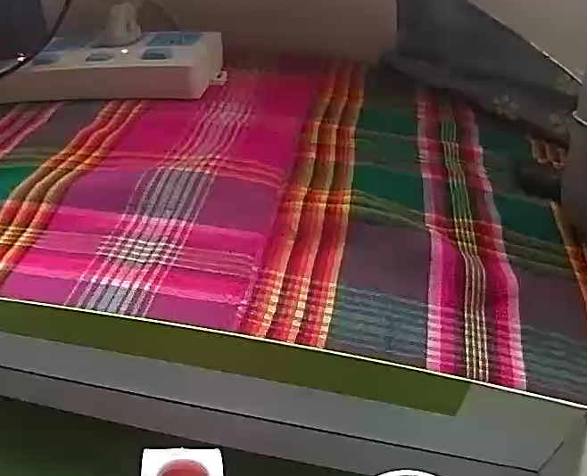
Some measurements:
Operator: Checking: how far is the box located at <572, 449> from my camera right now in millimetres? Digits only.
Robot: 131
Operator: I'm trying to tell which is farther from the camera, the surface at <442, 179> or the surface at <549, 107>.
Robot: surface at <549, 107>
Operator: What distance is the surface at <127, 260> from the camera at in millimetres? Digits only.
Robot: 216
